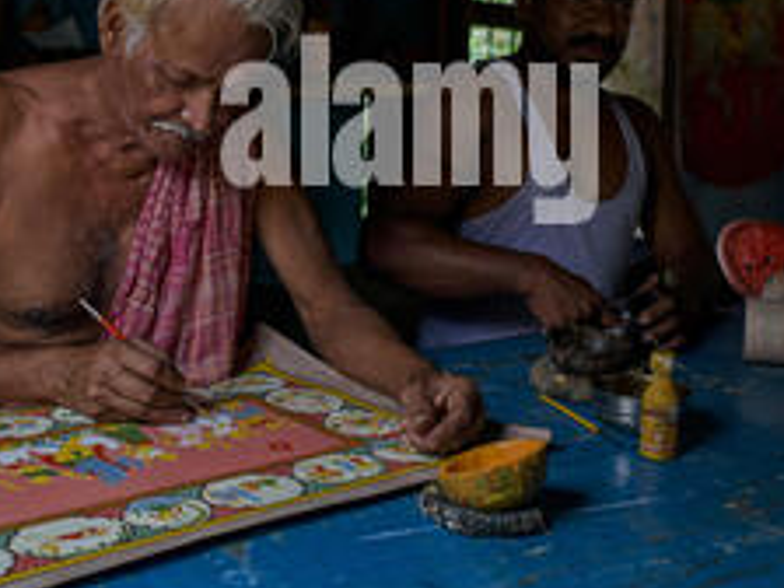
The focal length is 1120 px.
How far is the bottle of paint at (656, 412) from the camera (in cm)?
152.4
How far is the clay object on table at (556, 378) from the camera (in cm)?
180.9
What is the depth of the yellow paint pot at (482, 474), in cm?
125.3
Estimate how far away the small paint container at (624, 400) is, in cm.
168.1
